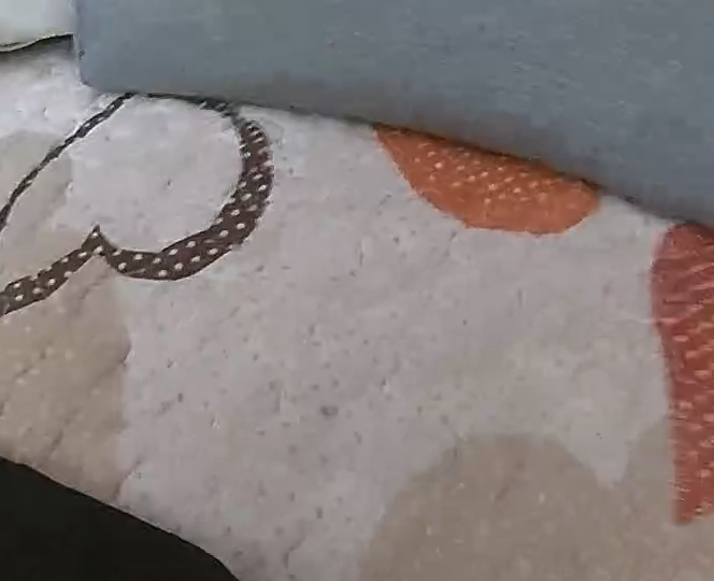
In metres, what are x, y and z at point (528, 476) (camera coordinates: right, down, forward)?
(0.039, 0.039, 0.140)

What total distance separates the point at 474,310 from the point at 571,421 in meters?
0.038

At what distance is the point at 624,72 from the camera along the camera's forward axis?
0.586 ft

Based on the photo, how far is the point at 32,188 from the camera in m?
0.221

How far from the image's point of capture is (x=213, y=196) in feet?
0.663

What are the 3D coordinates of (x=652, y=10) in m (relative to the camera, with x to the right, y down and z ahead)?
(0.087, -0.087, 0.169)

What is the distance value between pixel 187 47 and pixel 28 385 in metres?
0.134

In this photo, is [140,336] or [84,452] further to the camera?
[140,336]

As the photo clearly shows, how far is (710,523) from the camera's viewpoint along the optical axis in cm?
13.2

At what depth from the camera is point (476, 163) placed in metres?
0.204

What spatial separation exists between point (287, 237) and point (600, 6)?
4.63 inches

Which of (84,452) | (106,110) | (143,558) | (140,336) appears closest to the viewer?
(143,558)

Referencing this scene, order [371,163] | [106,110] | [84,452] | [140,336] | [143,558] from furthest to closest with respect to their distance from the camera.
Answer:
[106,110] → [371,163] → [140,336] → [84,452] → [143,558]

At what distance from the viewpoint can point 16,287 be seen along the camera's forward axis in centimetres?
18.9

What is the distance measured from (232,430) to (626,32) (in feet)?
0.520

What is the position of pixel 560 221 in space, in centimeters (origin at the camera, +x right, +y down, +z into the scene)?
(5.9, -2.3, 18.8)

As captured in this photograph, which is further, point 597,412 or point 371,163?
point 371,163

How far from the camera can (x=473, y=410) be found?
15.1 centimetres

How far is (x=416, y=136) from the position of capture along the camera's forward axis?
0.213 meters

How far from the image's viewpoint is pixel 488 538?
0.132 meters

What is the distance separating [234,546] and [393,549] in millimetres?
34

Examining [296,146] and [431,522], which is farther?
[296,146]

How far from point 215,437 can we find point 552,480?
7.8 cm
